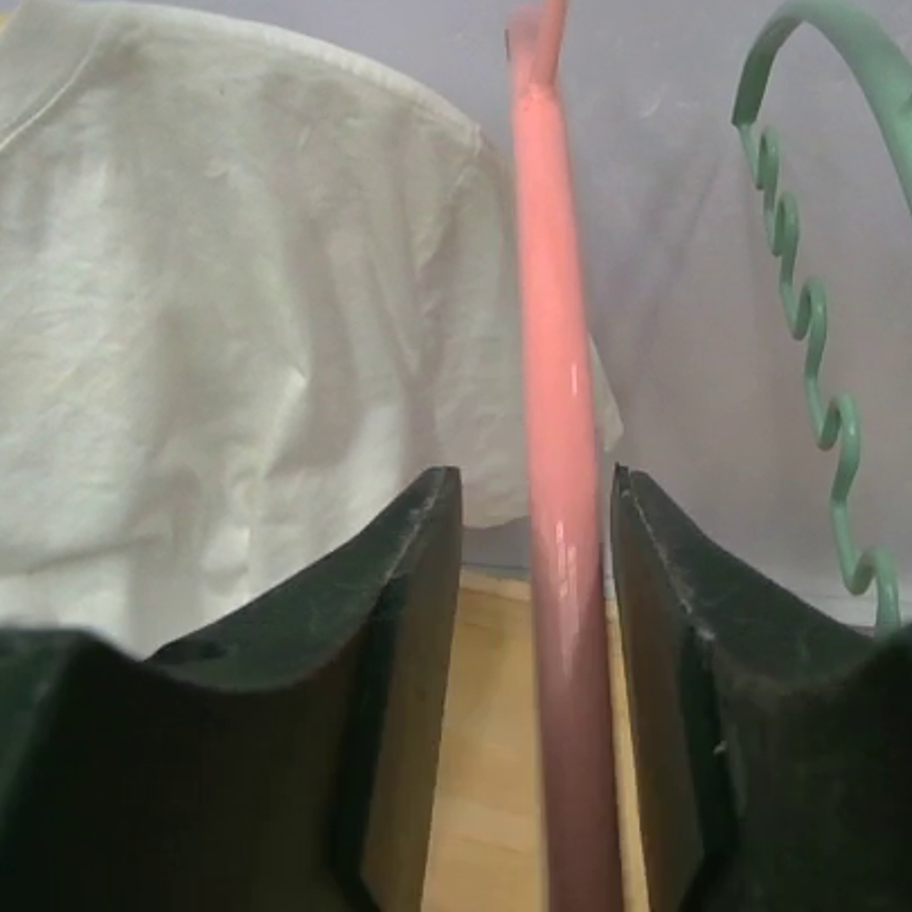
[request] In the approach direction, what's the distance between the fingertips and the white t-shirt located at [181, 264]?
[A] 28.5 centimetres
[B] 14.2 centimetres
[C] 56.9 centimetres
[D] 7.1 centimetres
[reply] B
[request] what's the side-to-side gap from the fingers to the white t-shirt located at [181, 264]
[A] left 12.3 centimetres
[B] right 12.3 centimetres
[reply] A
